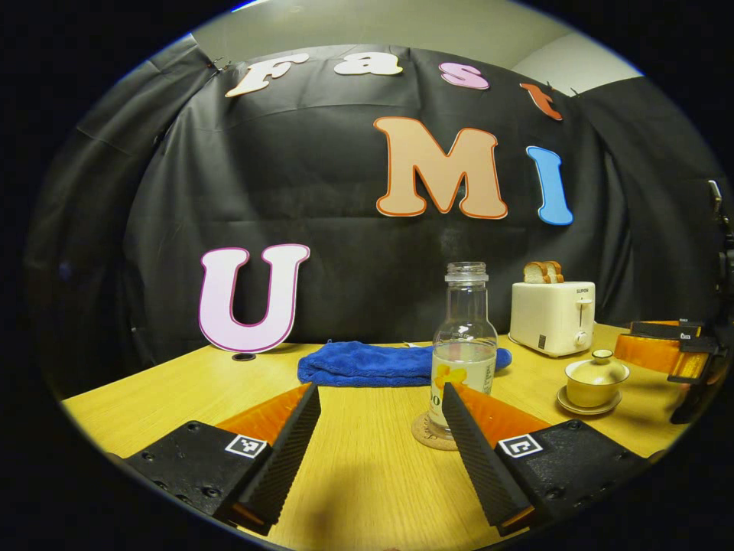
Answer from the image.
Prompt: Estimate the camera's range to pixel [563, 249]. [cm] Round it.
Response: Close to 52 cm.

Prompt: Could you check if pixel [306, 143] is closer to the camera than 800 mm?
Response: yes

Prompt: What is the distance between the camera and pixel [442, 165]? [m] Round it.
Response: The camera is 0.54 m from pixel [442, 165].

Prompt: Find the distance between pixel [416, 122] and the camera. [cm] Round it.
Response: I'd estimate 54 cm.

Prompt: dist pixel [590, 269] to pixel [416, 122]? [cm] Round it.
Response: Close to 70 cm.

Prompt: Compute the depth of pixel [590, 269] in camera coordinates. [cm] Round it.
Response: About 50 cm from the camera.

